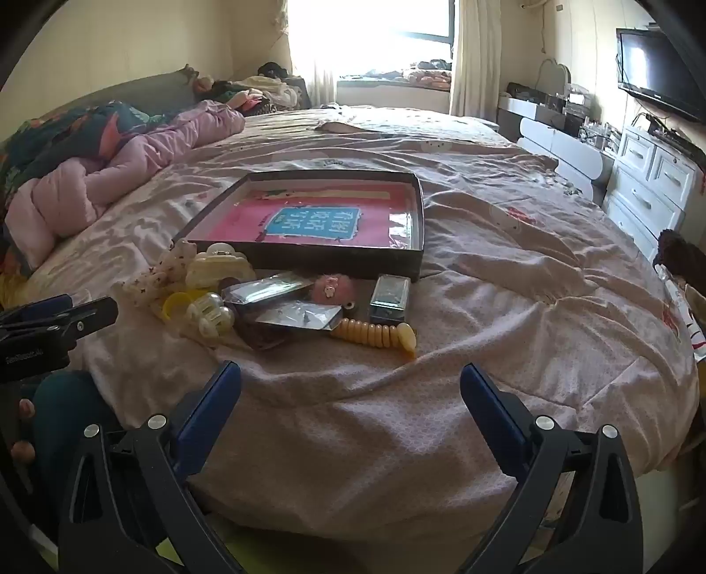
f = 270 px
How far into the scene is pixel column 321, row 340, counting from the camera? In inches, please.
9 inches.

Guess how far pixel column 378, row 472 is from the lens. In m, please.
0.14 metres.

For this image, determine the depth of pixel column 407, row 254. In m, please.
0.25 metres.

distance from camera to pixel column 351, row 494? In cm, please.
13 centimetres.

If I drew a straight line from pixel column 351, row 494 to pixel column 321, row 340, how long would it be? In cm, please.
12 centimetres.

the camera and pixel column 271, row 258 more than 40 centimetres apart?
No.

